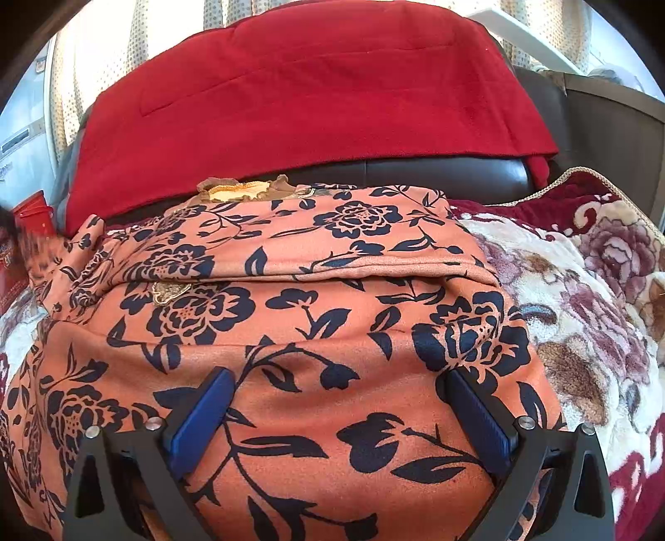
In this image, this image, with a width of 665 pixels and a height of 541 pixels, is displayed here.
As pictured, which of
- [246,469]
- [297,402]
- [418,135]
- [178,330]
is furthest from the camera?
[418,135]

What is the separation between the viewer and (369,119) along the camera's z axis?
0.375 meters

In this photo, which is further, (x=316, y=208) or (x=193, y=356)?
(x=316, y=208)

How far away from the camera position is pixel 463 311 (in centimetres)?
12.1

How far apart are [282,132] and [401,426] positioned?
1.550ft

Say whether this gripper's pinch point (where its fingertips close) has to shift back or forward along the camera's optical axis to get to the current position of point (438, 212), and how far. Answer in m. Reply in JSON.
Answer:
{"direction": "forward", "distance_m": 0.102}

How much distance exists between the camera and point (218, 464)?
0.069 metres

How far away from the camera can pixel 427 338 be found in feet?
0.321

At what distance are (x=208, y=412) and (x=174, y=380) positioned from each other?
32 mm

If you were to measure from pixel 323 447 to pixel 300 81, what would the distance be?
21.73 inches

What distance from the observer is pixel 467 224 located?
0.241 metres

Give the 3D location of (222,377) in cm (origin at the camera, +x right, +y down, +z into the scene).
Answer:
(-4.5, 3.4, 8.9)

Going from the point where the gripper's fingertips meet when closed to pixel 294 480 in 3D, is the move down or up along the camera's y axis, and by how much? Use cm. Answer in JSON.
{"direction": "down", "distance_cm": 2.5}

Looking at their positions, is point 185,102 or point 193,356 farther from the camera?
point 185,102

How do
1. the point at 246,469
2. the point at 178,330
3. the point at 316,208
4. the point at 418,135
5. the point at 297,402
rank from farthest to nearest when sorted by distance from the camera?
the point at 418,135 > the point at 316,208 > the point at 178,330 > the point at 297,402 > the point at 246,469

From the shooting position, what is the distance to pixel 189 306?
132 millimetres

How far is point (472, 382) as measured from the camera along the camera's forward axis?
84 mm

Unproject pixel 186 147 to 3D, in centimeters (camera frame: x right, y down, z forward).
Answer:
(-30.8, -29.5, 39.7)

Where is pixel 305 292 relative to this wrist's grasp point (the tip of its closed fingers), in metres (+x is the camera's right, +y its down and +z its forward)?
(-0.018, -0.036, 0.011)

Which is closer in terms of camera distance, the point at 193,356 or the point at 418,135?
the point at 193,356

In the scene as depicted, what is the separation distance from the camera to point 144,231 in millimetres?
227

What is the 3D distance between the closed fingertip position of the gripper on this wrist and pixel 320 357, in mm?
39

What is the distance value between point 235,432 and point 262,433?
0.011m

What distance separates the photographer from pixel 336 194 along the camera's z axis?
251mm

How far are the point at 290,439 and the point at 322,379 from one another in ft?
0.085

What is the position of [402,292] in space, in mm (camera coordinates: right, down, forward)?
(36, 1, 138)

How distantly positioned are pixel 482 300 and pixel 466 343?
3.4cm
